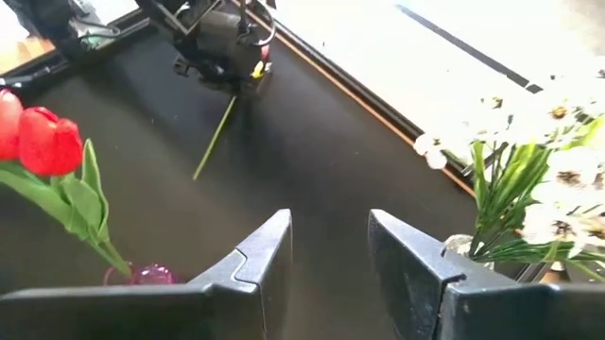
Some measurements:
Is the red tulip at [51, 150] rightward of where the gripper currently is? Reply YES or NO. NO
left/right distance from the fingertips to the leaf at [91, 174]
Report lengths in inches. left: 7.4
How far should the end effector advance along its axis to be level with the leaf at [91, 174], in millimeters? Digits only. 135
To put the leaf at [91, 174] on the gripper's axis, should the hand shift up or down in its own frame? down
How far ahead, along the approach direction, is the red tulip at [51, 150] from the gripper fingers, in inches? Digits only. 3.4
